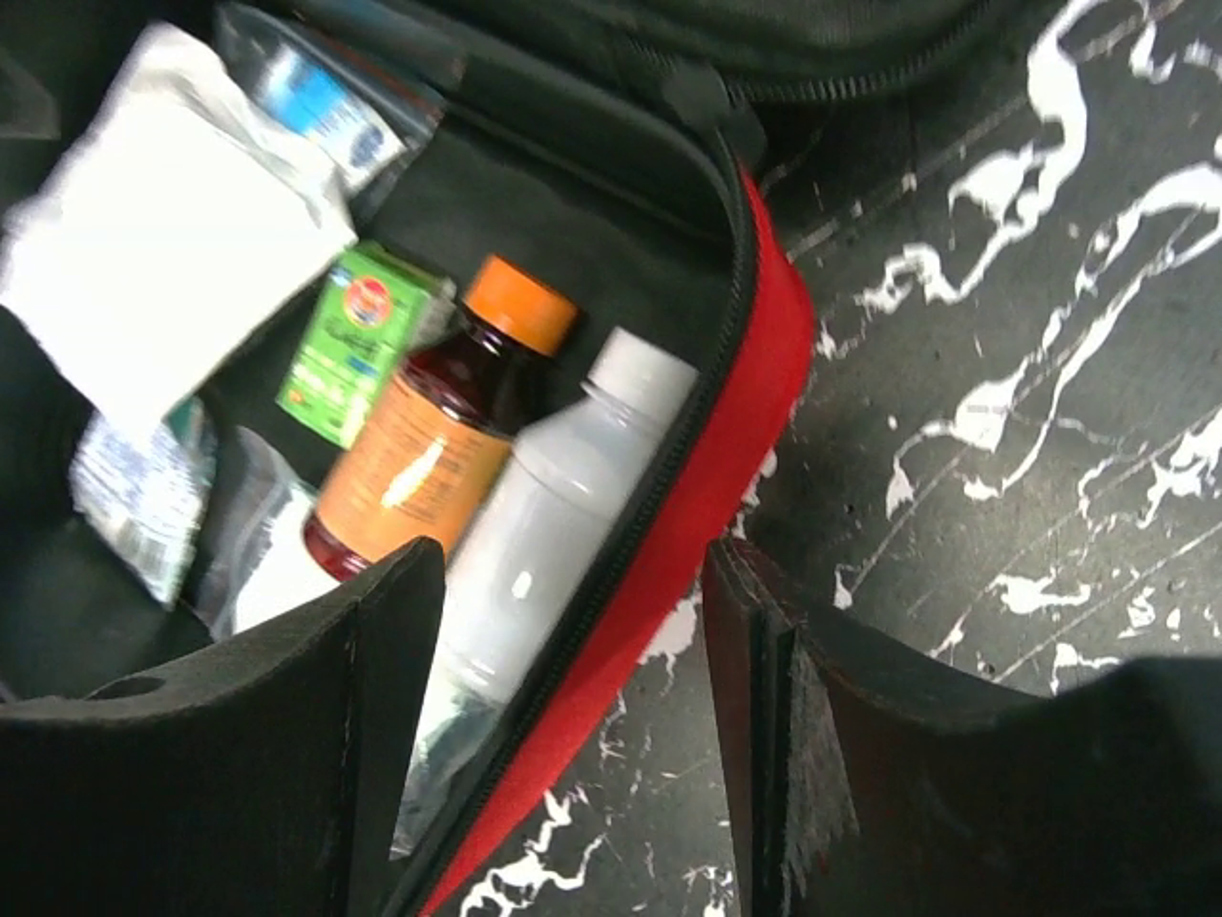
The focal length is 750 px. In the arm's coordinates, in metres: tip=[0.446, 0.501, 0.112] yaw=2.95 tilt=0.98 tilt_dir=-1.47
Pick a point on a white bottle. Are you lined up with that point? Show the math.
White bottle: pixel (579, 463)
Where the gripper would land if it went straight down: (581, 548)
Gap right in the picture ~ -0.014 m
Gap up in the picture ~ 0.019 m
Picture right, in the arm's axes = (cos(yaw), sin(yaw)) = (cos(2.95), sin(2.95)) = (-0.982, 0.190)
Picture up, in the arm's axes = (-sin(yaw), cos(yaw)) = (-0.190, -0.982)
Move = gap right * picture right + gap up * picture up = -0.014 * (-0.982, 0.190) + 0.019 * (-0.190, -0.982) = (0.010, -0.021) m
Target = tip + move = (0.446, 0.501) + (0.010, -0.021) = (0.456, 0.480) m
Distance to move = sqrt(0.010**2 + (-0.021)**2) = 0.023 m
Lined up (within 0.02 m)? 0.023 >= 0.02, so no
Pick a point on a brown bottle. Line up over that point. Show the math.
Brown bottle: pixel (426, 457)
Where the gripper would land if it went straight down: (581, 548)
Gap right in the picture ~ -0.057 m
Gap up in the picture ~ 0.021 m
Picture right, in the arm's axes = (cos(yaw), sin(yaw)) = (cos(2.95), sin(2.95)) = (-0.982, 0.190)
Picture up, in the arm's axes = (-sin(yaw), cos(yaw)) = (-0.190, -0.982)
Move = gap right * picture right + gap up * picture up = -0.057 * (-0.982, 0.190) + 0.021 * (-0.190, -0.982) = (0.052, -0.031) m
Target = tip + move = (0.446, 0.501) + (0.052, -0.031) = (0.498, 0.470) m
Distance to move = sqrt(0.052**2 + (-0.031)**2) = 0.061 m
Already lined up (within 0.02 m)? 0.061 >= 0.02, so no
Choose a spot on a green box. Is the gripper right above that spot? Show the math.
Green box: pixel (384, 306)
Where the gripper would land if it went straight down: (581, 548)
Gap right in the picture ~ -0.086 m
Gap up in the picture ~ 0.068 m
Picture right, in the arm's axes = (cos(yaw), sin(yaw)) = (cos(2.95), sin(2.95)) = (-0.982, 0.190)
Picture up, in the arm's axes = (-sin(yaw), cos(yaw)) = (-0.190, -0.982)
Move = gap right * picture right + gap up * picture up = -0.086 * (-0.982, 0.190) + 0.068 * (-0.190, -0.982) = (0.072, -0.083) m
Target = tip + move = (0.446, 0.501) + (0.072, -0.083) = (0.518, 0.418) m
Distance to move = sqrt(0.072**2 + (-0.083)**2) = 0.110 m
Lined up (within 0.02 m)? 0.110 >= 0.02, so no
